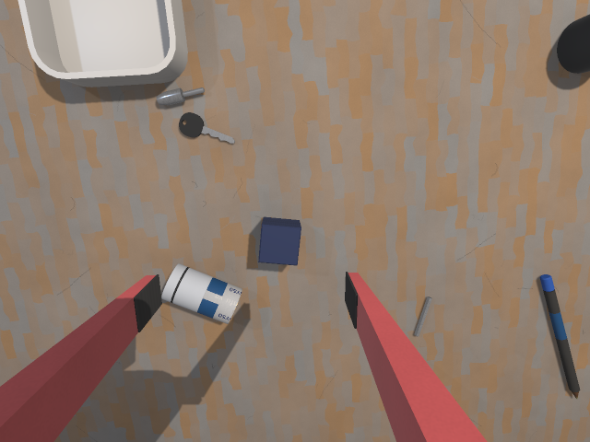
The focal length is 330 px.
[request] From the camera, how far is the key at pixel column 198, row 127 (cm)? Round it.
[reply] roughly 27 cm
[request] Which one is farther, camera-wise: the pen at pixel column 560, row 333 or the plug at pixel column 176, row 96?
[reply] the pen
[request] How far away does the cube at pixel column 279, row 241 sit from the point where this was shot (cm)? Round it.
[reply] roughly 27 cm
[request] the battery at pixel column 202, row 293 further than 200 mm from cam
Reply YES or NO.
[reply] YES
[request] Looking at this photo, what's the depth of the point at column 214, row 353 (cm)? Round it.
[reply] roughly 32 cm
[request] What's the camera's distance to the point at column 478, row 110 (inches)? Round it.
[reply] roughly 11 in
